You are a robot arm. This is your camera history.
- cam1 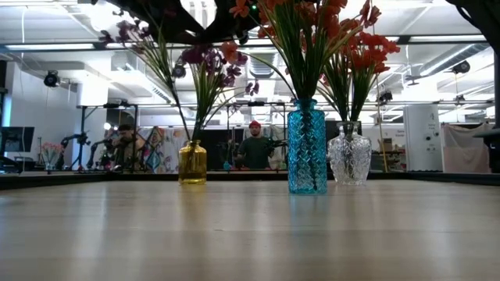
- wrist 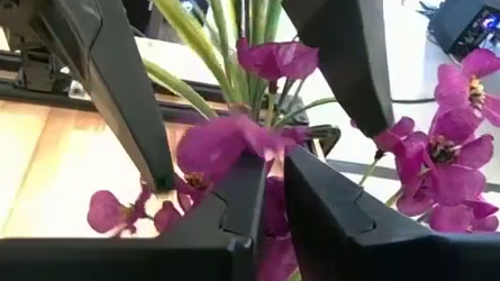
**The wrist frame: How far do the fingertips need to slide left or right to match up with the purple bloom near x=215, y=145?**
Left: 19 mm

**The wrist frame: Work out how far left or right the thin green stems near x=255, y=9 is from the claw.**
Left: 7 mm

